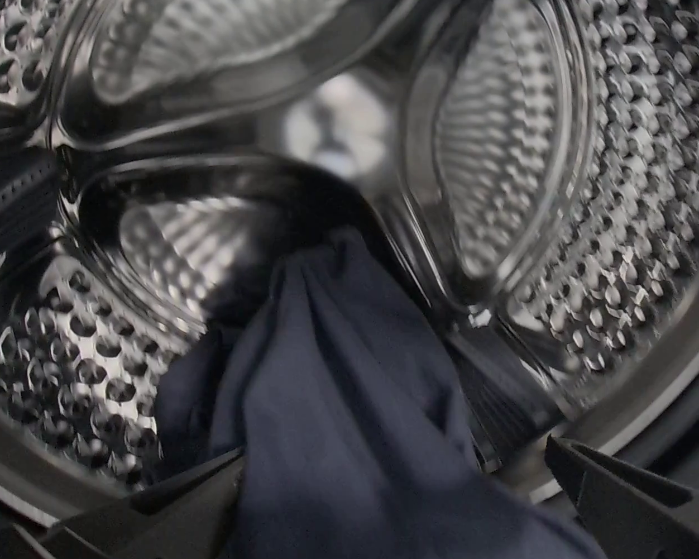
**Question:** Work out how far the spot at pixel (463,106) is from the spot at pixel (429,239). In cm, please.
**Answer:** 12.0cm

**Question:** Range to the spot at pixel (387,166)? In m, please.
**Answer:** 0.210m

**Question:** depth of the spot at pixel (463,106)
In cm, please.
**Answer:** 20.5cm

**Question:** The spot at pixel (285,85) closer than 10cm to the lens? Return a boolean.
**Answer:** False

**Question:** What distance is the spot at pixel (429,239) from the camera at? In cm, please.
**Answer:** 25.7cm

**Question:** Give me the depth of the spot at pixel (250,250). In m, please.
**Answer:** 0.255m

